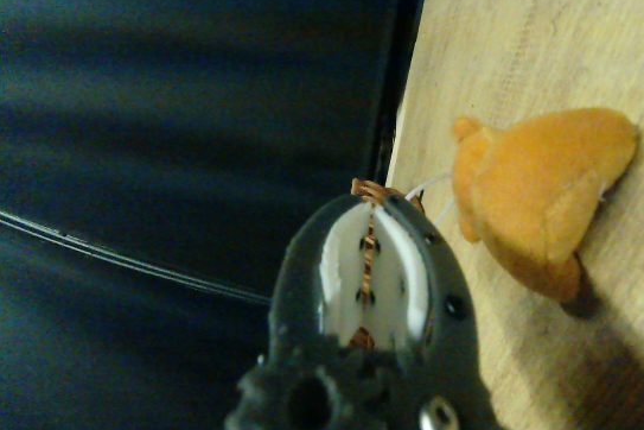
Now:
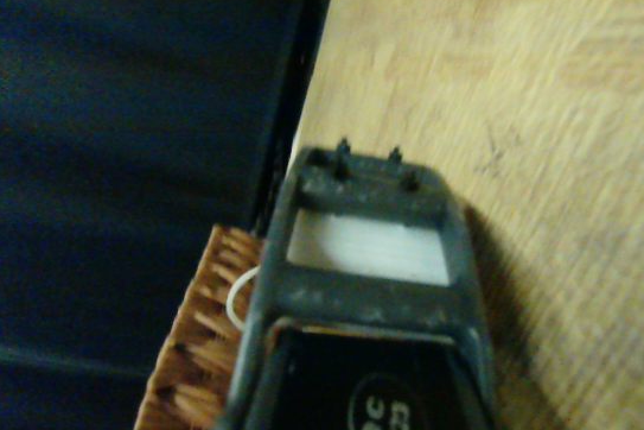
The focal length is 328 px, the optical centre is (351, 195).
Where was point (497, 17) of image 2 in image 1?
out of view
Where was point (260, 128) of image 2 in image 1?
[370, 93]
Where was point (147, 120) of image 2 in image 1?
[275, 94]
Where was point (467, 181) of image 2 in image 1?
[640, 48]
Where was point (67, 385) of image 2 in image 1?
[225, 316]
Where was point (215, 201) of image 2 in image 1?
[333, 164]
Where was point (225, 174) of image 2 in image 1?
[341, 138]
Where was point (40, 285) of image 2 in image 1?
[204, 235]
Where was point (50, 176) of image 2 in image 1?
[207, 147]
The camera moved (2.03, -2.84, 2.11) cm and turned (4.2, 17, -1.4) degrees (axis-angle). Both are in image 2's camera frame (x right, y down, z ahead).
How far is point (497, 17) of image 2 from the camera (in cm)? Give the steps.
In image 1: out of view, so can't triangulate
Depth by eye ≈ 9.7 cm
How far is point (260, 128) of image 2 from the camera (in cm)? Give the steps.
In image 1: (370, 93)
Lens distortion: small
Without the rotation = (370, 93) rotated by (-4.2, -17, 1.4) degrees = (274, 116)
Shift in x = 274 − 260 = 14 px
Pixels from centre = 274 − 351 = -77 px
Depth = (focal length × move right − pixels from centre × move ahead) ÷ shift = (328 × 2.03 − (-77) × 2.11) ÷ 14 = (665.84 − (-162.47)) ÷ 14 = 828.31 ÷ 14 = 59.2 cm
